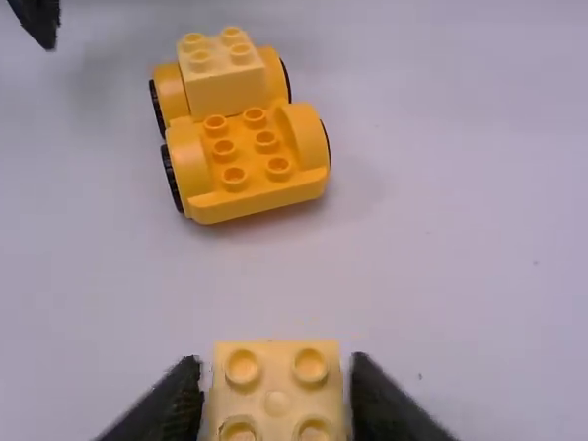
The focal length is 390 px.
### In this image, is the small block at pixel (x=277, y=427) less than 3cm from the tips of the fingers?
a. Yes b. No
a.

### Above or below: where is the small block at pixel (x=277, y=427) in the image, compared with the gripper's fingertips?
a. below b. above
a.

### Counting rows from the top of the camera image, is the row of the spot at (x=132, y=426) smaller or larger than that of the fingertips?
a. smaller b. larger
b.

